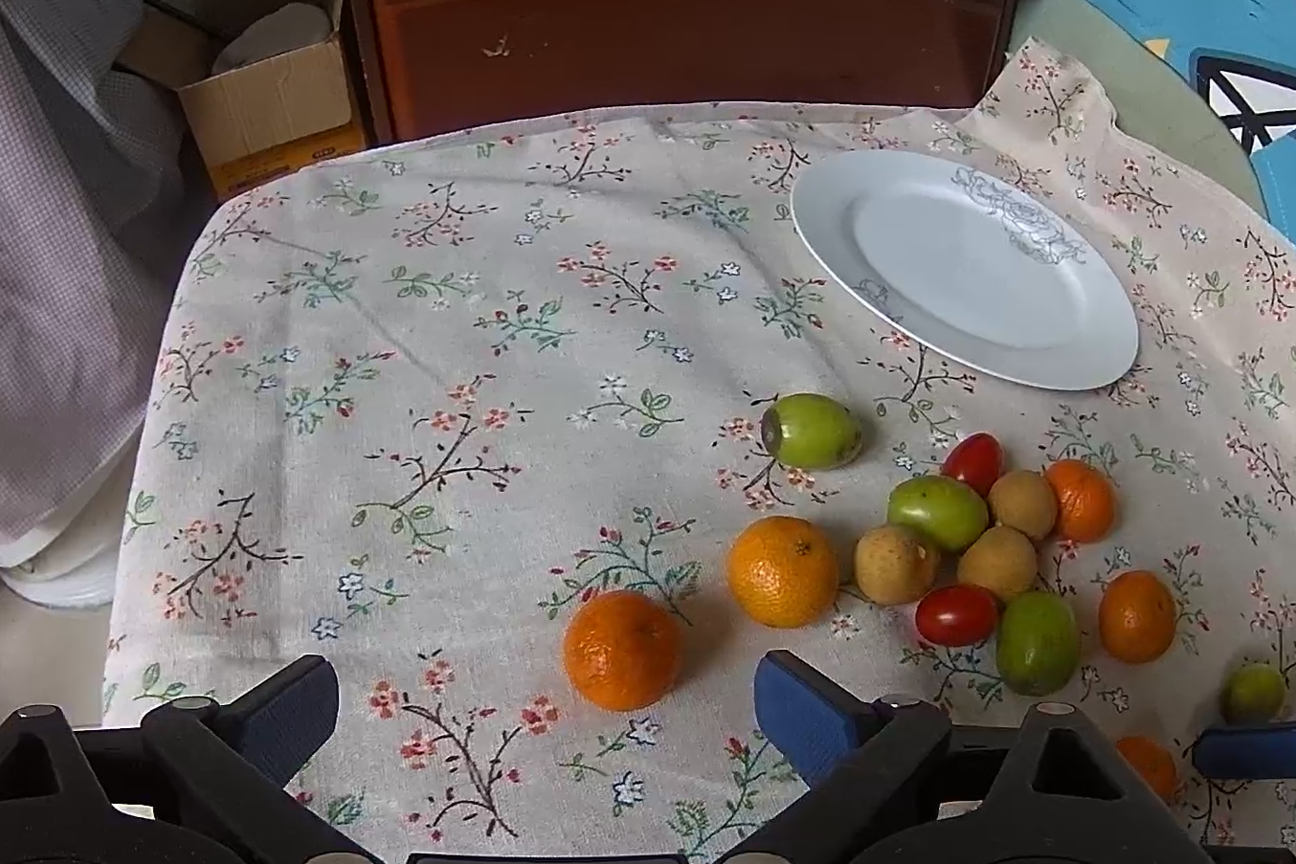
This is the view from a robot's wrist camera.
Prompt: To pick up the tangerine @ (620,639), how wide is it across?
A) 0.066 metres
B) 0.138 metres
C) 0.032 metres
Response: C)

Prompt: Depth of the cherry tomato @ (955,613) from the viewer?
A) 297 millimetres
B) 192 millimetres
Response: B)

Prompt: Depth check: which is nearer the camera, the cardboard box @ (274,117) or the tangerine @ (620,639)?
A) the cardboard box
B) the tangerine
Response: B)

